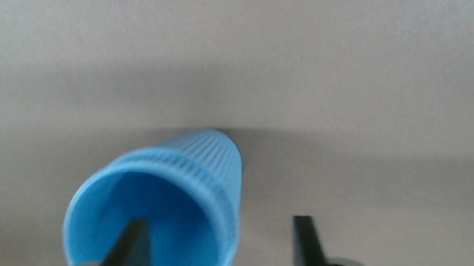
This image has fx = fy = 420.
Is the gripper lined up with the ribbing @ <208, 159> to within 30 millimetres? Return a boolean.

true

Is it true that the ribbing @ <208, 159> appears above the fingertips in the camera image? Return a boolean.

true

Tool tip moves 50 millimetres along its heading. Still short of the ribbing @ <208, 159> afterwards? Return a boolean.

true

